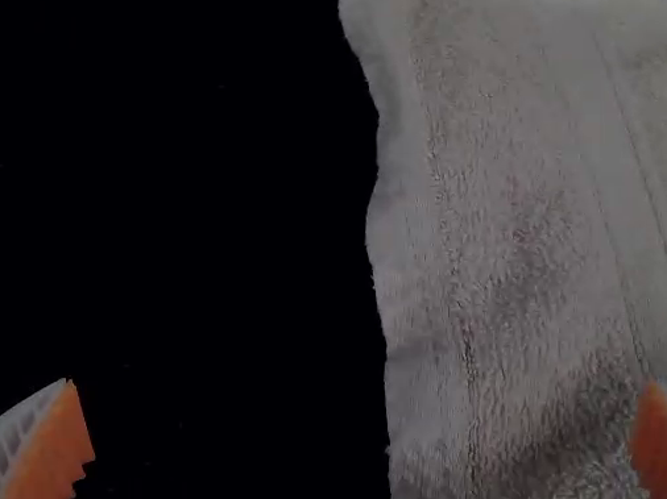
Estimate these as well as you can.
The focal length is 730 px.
- closer: the spot at pixel (493, 292) or the spot at pixel (655, 80): The spot at pixel (493, 292).
- lens-to-spot at pixel (604, 233) distance: 17.9 centimetres.
- the spot at pixel (419, 427) observed depth: 15.9 centimetres.
- direct distance the spot at pixel (638, 83)–the spot at pixel (447, 250): 8.7 centimetres.
- the spot at pixel (612, 478) camera distance: 15.4 centimetres.
- sensor-to-spot at pixel (638, 83) distance: 20.0 centimetres.
- the spot at pixel (447, 250) distance from viewpoint: 17.5 centimetres.
- distance between the spot at pixel (655, 80) and the spot at pixel (493, 292): 9.4 centimetres.
